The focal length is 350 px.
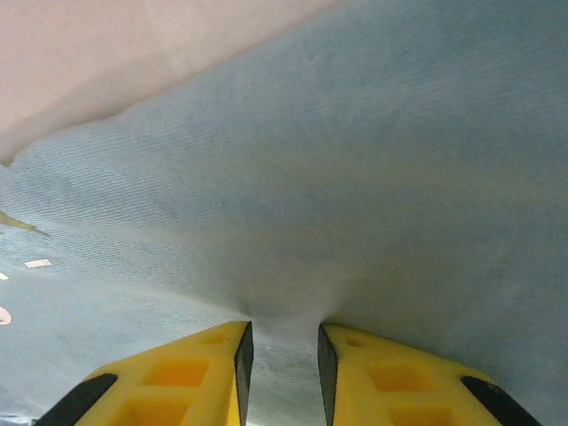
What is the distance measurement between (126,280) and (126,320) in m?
0.030

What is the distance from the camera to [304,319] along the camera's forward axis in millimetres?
88

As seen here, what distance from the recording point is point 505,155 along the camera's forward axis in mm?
49

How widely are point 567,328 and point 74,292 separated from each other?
5.44 inches

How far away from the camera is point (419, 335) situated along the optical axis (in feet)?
0.254

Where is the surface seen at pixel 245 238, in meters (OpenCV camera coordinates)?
(-0.008, 0.006, 0.077)

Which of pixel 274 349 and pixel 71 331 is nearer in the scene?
pixel 274 349

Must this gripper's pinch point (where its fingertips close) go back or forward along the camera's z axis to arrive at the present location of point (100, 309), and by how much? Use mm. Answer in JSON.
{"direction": "forward", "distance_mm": 30}

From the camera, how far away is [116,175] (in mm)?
75

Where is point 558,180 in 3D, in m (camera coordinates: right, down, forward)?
(0.039, -0.005, 0.049)

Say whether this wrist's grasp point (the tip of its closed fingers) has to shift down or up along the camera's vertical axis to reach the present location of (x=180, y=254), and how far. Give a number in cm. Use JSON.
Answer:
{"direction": "up", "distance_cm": 2.3}

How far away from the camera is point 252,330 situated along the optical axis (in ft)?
0.314

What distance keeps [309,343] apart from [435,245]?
4.7 cm

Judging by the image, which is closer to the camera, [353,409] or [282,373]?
[353,409]

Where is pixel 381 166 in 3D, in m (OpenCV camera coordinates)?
(0.016, -0.008, 0.056)

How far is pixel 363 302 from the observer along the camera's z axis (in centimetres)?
7.7

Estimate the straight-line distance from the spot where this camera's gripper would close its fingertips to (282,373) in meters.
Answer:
0.021

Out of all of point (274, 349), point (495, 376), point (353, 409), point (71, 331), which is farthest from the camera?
point (71, 331)

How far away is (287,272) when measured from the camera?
0.080 metres

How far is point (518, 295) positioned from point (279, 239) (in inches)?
1.81

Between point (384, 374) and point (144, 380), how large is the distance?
46 millimetres

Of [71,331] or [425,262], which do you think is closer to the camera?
[425,262]

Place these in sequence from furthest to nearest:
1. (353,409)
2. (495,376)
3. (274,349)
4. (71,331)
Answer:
(71,331) > (274,349) > (495,376) > (353,409)

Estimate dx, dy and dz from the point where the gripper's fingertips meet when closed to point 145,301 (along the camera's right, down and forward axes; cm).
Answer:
(-4.4, -0.6, 1.5)

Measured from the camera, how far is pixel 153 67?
6.1cm

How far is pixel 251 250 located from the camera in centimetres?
7.9
